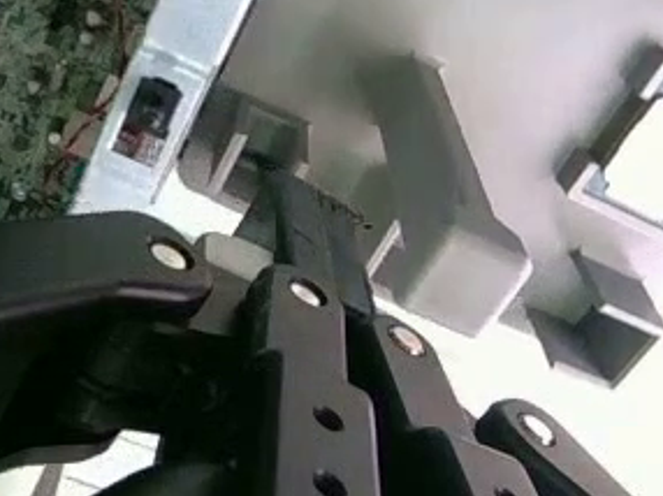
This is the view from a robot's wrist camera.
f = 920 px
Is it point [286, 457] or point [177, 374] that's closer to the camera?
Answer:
Point [286, 457]
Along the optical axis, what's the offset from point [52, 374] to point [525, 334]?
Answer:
13.1 inches
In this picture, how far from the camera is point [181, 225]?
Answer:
15.6 inches
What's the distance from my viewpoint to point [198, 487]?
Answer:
3.3 inches
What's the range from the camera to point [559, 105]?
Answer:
14.7 inches
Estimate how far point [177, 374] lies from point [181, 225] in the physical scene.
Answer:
11.5 inches
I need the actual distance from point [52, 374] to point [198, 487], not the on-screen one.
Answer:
1.1 inches
